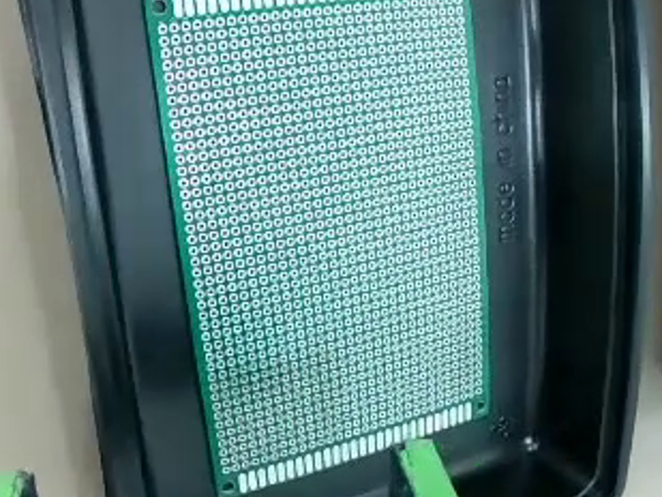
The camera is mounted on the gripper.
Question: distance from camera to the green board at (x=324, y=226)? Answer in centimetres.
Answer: 17.8 centimetres

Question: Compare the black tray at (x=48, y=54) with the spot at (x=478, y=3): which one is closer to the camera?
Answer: the black tray at (x=48, y=54)

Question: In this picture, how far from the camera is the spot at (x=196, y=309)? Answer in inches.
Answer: 6.6 inches

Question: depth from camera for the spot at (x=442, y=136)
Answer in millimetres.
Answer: 187 millimetres

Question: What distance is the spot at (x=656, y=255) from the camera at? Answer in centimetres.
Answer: 23.2 centimetres

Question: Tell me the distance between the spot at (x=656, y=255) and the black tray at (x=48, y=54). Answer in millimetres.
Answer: 192 millimetres

